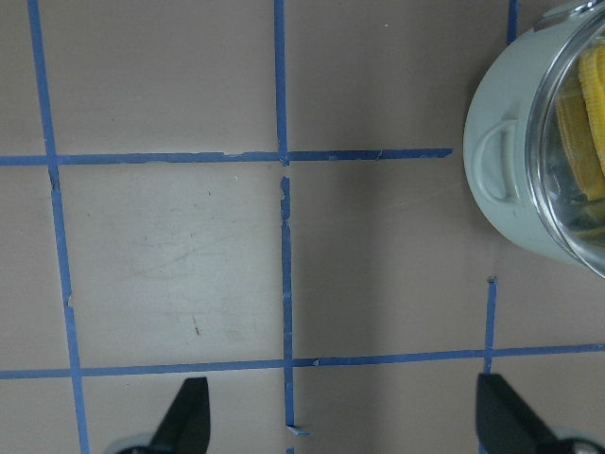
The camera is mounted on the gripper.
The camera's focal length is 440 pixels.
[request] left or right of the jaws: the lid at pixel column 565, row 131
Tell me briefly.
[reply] I'd say right.
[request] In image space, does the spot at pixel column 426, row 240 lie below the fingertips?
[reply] No.
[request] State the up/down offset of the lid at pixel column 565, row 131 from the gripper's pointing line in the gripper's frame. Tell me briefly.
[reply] It's 12.6 centimetres up.
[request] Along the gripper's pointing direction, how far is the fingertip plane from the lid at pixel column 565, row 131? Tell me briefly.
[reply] 30.3 centimetres.
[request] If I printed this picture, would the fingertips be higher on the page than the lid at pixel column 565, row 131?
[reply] No.
